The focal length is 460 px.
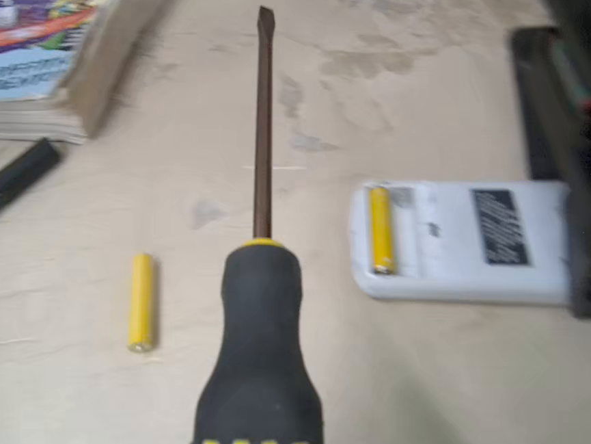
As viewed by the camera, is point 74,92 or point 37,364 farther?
point 74,92

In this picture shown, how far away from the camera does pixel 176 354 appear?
7.73 inches

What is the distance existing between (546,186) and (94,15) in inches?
10.40

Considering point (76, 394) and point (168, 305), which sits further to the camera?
point (168, 305)

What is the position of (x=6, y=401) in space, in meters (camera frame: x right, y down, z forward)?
(-0.124, 0.072, 0.187)

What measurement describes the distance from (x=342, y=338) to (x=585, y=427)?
0.296 feet

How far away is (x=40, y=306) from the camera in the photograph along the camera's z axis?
0.693 feet

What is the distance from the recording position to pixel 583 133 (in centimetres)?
13.2

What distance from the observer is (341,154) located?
0.255m

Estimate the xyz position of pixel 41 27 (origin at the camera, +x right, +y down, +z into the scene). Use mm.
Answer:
(-173, -123, 299)

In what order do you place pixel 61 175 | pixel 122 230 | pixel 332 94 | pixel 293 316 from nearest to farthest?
pixel 293 316, pixel 122 230, pixel 61 175, pixel 332 94

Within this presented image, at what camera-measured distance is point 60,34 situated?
0.288 metres

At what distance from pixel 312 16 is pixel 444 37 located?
0.090m

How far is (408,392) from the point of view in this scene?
0.184 metres

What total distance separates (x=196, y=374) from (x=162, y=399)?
16mm

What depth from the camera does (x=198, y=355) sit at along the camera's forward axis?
195mm

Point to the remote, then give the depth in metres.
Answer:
(458, 245), 0.200 metres

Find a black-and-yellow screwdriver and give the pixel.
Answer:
(264, 124)

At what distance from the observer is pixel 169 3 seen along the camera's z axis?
0.353m
